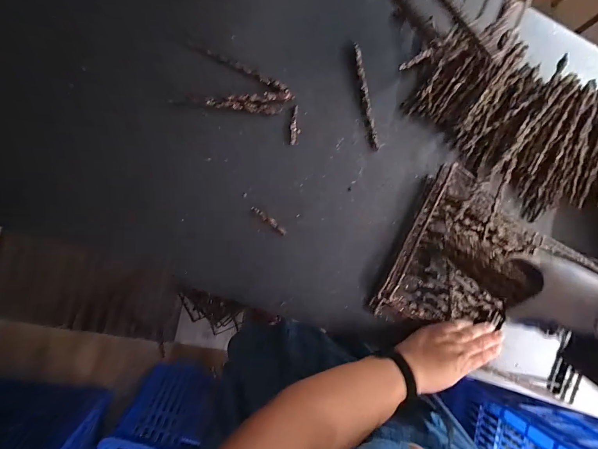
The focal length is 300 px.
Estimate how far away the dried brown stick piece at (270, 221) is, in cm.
39.6
